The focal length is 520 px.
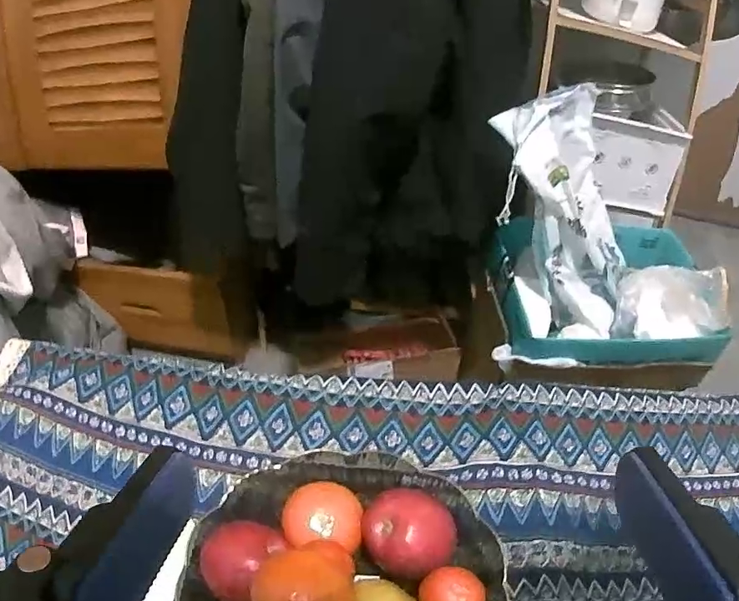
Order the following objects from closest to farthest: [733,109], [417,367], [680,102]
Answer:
[417,367], [680,102], [733,109]

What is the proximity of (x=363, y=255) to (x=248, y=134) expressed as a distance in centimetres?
22.0

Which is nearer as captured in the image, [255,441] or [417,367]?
[255,441]

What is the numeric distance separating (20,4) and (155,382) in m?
0.644

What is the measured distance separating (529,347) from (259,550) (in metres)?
0.418

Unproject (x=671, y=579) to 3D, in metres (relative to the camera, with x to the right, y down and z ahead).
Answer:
(0.055, 0.052, 0.073)

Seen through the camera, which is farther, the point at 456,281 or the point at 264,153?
the point at 456,281

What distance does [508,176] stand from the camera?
25.47 inches

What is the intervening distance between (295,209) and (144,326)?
49.9 cm

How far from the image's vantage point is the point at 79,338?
0.837 m

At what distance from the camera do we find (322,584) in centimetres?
26.4

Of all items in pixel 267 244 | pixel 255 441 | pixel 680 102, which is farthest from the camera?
pixel 680 102

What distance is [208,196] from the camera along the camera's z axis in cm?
66.1

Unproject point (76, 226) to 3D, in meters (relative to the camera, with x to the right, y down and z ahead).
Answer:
(-0.581, -0.145, 0.887)

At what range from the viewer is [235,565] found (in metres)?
0.319

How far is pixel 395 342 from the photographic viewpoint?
2.987 feet

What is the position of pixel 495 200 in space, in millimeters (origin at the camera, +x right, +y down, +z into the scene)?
(169, -136, 668)

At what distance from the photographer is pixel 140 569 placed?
8.2cm

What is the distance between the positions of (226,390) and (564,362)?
0.411 meters

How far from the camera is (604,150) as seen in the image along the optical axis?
0.763 meters

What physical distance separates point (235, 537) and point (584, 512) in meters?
0.298

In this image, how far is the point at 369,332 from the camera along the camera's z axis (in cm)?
93.7

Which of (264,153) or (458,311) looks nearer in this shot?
(264,153)
